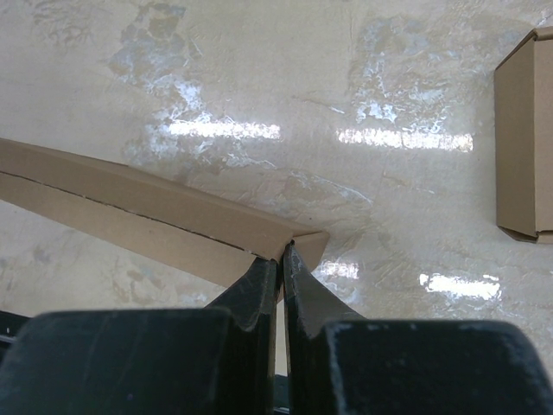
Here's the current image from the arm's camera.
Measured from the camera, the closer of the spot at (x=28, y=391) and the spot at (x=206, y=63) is the spot at (x=28, y=391).
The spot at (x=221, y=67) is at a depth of 28.7 cm.
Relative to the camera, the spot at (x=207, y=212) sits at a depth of 15.9 cm.
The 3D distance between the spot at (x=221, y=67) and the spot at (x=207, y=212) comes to 17.8 cm.
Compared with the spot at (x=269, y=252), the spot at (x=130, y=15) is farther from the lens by 16.6 cm.
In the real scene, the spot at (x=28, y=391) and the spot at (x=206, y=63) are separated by 30.2 cm, point to point.
